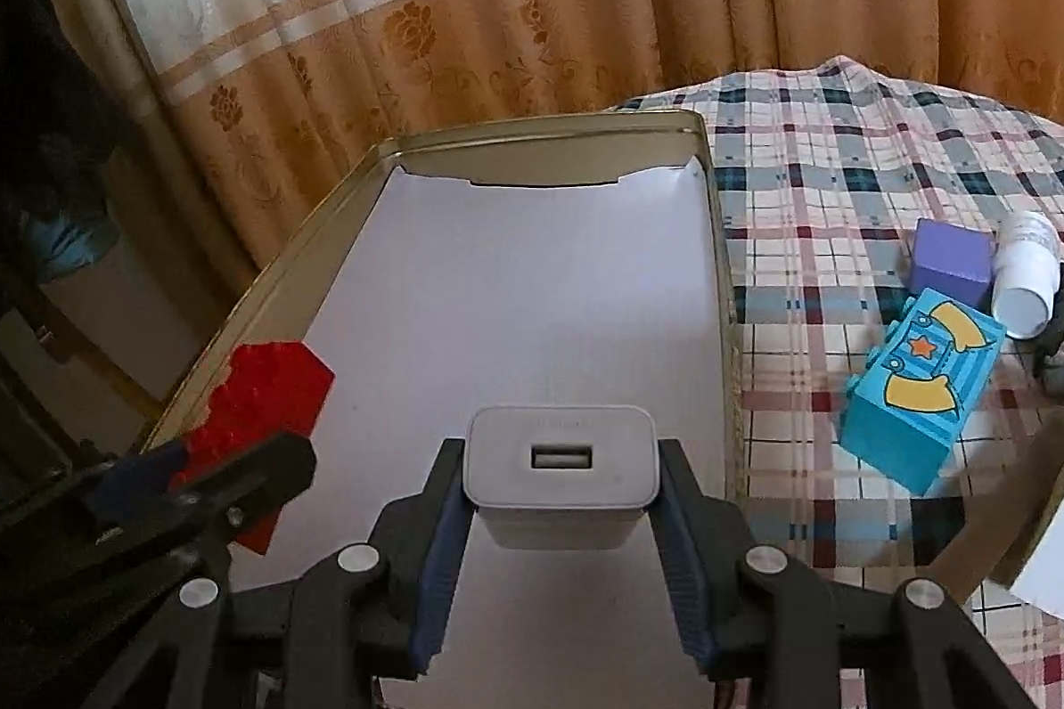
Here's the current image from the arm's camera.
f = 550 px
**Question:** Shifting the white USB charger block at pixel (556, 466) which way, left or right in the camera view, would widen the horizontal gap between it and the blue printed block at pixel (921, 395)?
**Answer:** left

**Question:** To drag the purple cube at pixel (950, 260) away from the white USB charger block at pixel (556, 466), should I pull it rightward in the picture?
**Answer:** yes

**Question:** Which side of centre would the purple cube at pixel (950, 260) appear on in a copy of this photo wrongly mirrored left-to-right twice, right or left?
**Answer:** right

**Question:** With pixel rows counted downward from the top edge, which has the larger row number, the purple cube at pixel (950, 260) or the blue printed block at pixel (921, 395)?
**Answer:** the blue printed block

